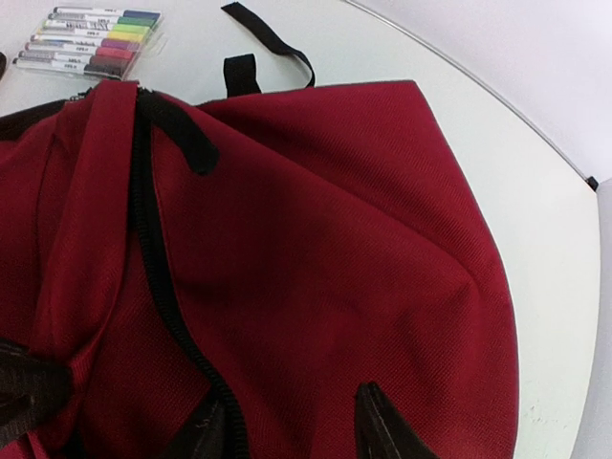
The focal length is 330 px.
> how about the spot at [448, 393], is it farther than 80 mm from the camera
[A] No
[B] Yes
B
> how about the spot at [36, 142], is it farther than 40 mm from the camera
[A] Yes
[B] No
A
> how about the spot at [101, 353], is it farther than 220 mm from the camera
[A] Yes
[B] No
B
